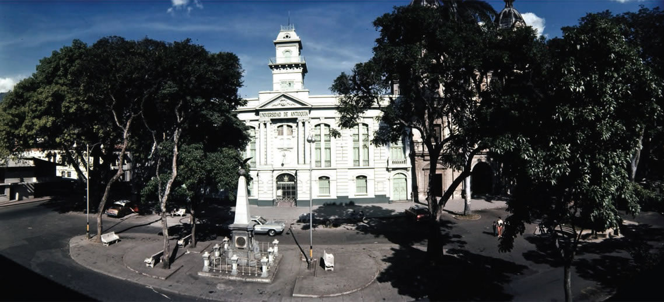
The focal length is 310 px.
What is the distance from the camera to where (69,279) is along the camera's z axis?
15.6m

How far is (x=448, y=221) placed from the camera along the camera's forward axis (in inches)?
1112

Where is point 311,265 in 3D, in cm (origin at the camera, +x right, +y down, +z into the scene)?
(-114, 631, 1723)

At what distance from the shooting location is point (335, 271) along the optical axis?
16969 mm

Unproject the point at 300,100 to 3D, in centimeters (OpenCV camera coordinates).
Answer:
(-353, -571, 3544)

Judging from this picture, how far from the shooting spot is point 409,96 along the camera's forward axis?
61.0ft

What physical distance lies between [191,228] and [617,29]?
28.3 meters

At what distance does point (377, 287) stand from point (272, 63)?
34.0 metres

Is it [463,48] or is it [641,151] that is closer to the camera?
[463,48]

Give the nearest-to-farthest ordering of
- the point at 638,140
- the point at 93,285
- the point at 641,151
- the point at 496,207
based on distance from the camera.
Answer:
the point at 638,140 → the point at 93,285 → the point at 641,151 → the point at 496,207

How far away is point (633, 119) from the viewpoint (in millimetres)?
9133

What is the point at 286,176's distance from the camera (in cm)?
3666

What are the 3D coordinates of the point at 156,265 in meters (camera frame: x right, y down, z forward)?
(-9.88, 6.44, 17.58)

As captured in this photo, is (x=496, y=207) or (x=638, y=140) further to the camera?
(x=496, y=207)

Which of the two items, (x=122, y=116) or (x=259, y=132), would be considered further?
(x=259, y=132)

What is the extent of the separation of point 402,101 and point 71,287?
19.8 m

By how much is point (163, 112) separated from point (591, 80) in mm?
24719

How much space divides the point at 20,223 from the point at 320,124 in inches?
1137

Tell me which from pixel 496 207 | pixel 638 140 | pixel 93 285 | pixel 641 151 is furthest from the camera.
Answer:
pixel 496 207

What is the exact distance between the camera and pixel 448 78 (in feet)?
56.3

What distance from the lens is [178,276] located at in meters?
16.4

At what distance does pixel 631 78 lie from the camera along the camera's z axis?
9047 mm

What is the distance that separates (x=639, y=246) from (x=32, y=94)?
43.9m
